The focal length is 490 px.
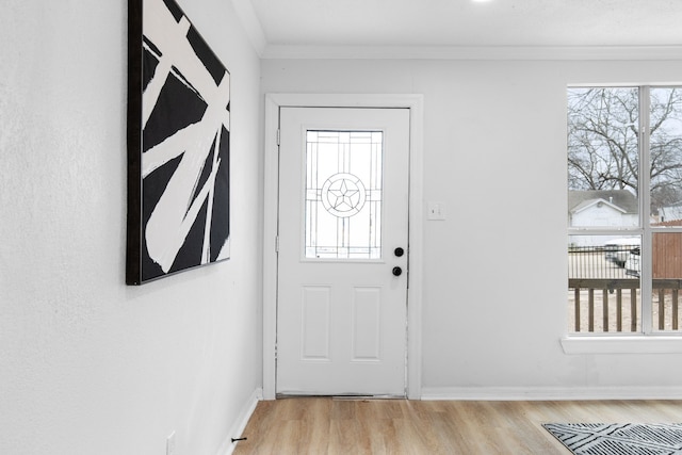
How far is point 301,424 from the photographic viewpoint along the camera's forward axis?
281 centimetres

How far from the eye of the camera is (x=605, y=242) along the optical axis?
11.0 ft

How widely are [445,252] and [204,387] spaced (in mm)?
1835

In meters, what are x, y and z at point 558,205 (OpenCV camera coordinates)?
(1.45, -0.15, 3.27)

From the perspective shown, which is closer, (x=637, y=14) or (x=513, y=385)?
(x=637, y=14)

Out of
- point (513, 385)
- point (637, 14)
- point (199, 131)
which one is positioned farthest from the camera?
point (513, 385)

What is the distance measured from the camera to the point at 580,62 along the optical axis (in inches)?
129

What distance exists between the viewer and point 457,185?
3.27m

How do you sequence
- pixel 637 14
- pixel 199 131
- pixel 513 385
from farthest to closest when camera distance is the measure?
pixel 513 385 → pixel 637 14 → pixel 199 131

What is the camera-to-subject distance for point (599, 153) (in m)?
3.36

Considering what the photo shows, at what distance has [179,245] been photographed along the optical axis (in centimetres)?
162

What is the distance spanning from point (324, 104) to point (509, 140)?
49.4 inches

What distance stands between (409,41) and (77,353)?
274 centimetres

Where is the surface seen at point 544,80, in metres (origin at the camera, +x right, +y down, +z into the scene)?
(1.35, -0.98, 3.27)

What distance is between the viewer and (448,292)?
10.7ft

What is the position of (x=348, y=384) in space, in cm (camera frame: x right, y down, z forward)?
(5, 104, 326)

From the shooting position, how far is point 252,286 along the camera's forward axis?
3.05m

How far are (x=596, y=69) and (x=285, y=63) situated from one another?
2.08 m

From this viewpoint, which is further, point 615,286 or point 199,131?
point 615,286

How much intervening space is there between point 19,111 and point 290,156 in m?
2.41

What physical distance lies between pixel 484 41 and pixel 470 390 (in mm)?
2276

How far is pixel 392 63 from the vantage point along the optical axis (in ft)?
10.7

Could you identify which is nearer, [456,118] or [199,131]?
[199,131]
